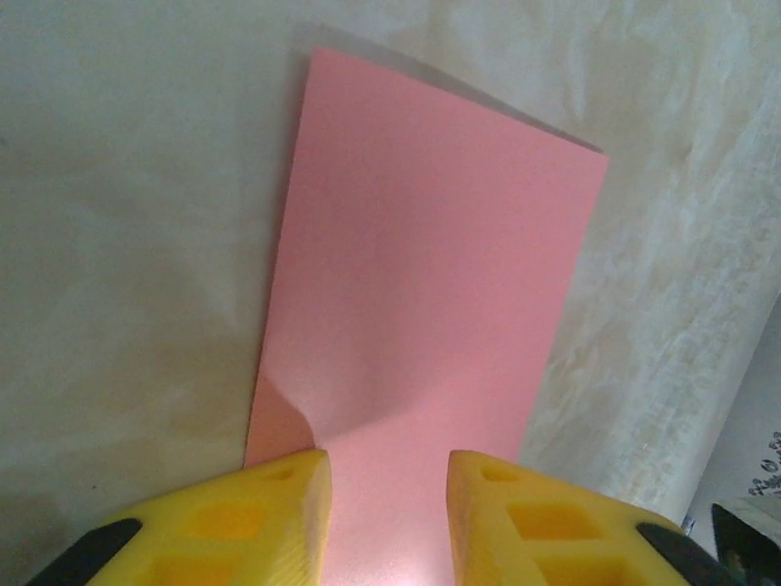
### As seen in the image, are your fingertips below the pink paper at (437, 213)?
Yes.

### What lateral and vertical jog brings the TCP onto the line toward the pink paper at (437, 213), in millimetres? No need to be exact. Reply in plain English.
Pointing the fingers straight at the pink paper calls for a shift of 9 mm right and 46 mm up.

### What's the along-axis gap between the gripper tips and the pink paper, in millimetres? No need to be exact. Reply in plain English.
Measured along the approach axis, the fingertips are short of the pink paper by 20 mm.

